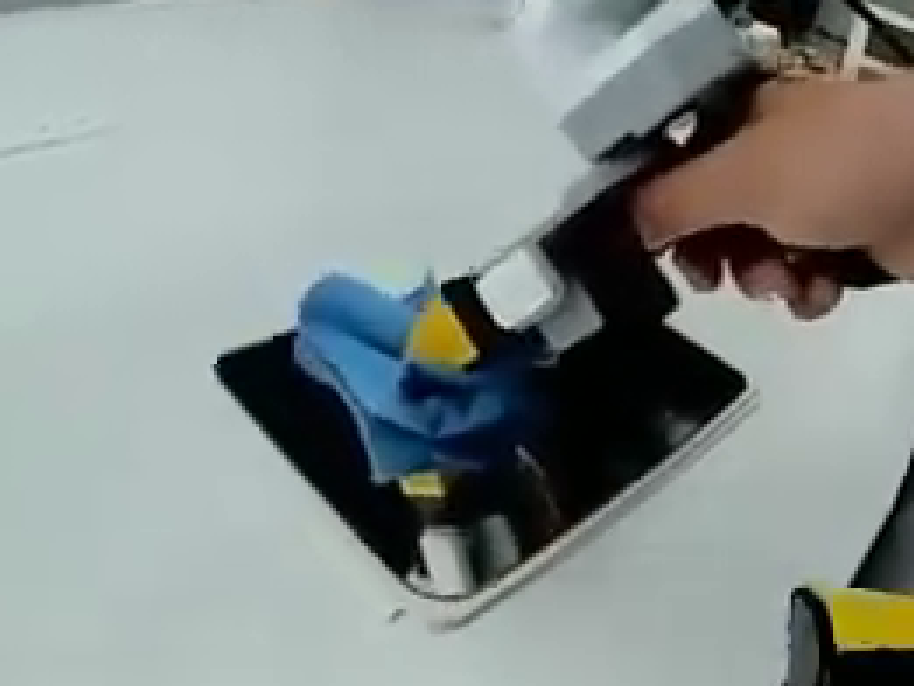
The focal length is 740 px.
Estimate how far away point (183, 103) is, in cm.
68.2
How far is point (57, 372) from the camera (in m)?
0.333
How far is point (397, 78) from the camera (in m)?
0.817
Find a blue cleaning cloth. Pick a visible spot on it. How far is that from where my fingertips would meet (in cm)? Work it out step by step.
Where the fingertips would meet: pixel (343, 595), depth: about 12.4 cm
Blue cleaning cloth: pixel (425, 414), depth: about 29.8 cm
Ahead = object depth - fingertip depth = 29.8 - 12.4 = 17.4 cm
Right of the fingertips: about 3.0 cm
Down from the fingertips: about -0.8 cm
Distance = sqrt(ahead^2 + right^2 + down^2) = sqrt(17.4^2 + 3.0^2 + (-0.8)^2) = 17.7 cm
